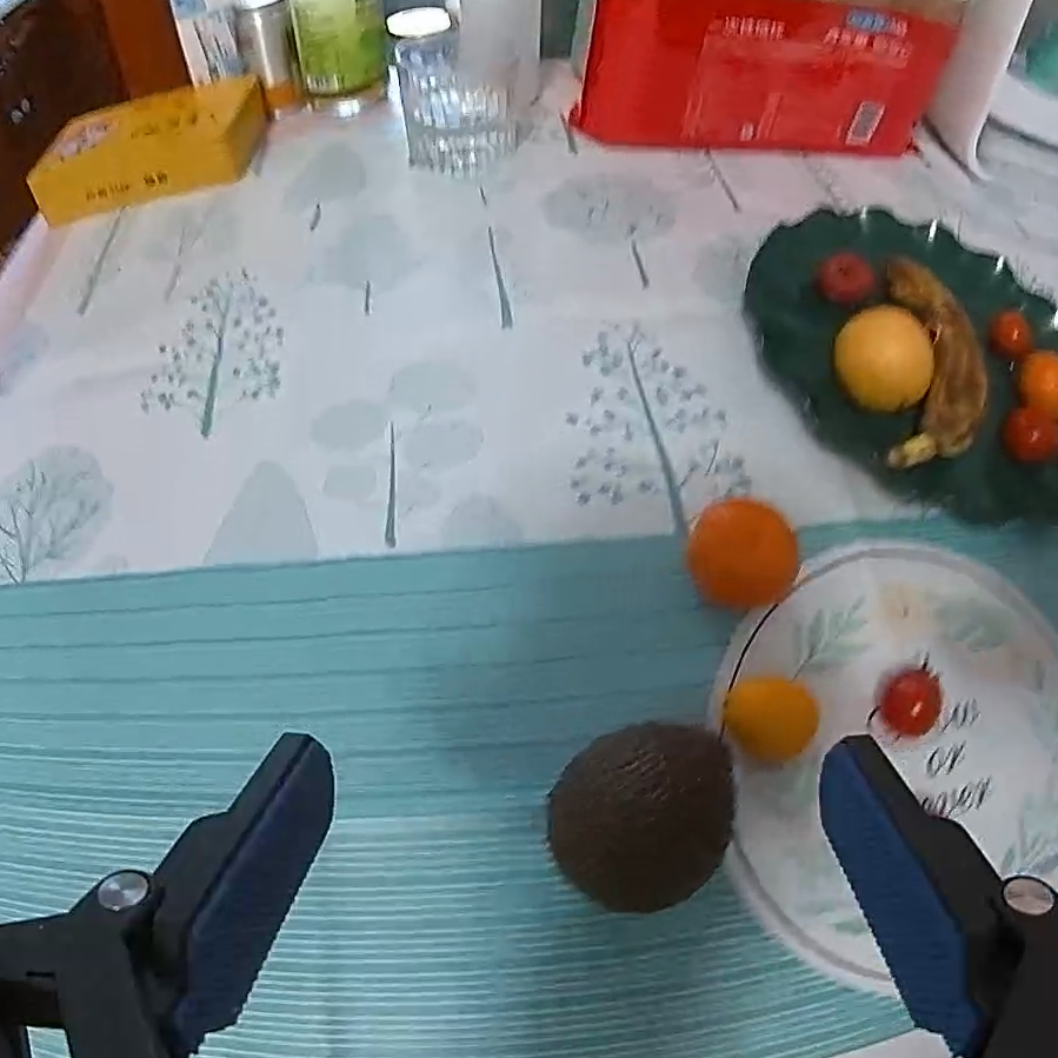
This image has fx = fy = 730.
the smaller orange fruit at (x=745, y=556) grasp width: 1.8 in
the smaller orange fruit at (x=745, y=556) to the browned banana at (x=960, y=385) dist: 6.6 in
the browned banana at (x=960, y=385) z distance from camera: 12.8 in
